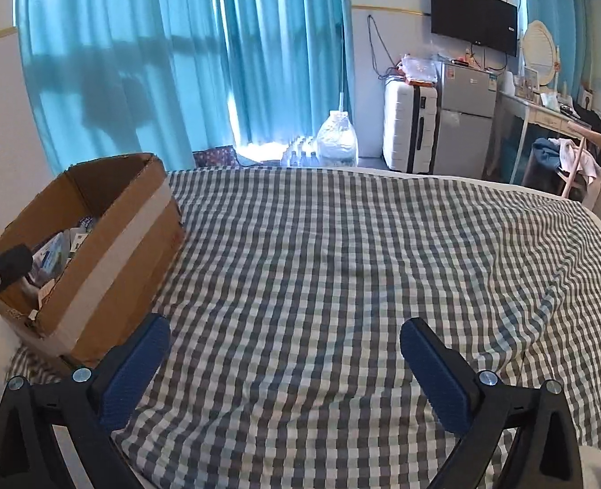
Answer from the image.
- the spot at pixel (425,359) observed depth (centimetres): 8
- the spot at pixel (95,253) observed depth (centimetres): 21
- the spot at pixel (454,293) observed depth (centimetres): 30
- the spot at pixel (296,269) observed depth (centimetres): 36
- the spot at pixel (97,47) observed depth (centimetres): 59
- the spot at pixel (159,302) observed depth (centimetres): 32
